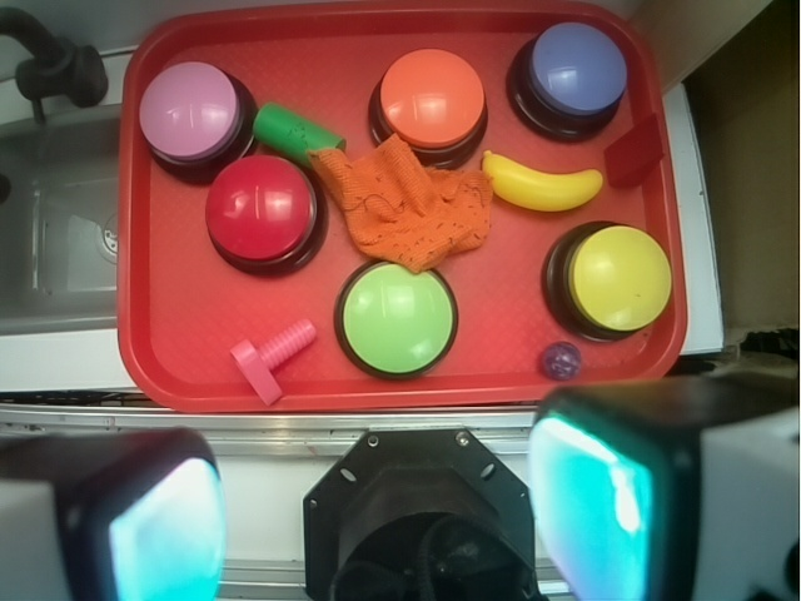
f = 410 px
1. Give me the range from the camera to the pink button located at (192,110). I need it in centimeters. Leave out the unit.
26.7
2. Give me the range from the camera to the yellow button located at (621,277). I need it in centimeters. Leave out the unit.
26.9
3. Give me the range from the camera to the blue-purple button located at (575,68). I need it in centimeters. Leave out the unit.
28.0
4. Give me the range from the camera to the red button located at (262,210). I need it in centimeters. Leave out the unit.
26.4
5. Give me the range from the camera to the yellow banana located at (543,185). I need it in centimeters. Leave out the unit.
28.1
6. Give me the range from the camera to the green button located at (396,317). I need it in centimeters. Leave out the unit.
26.1
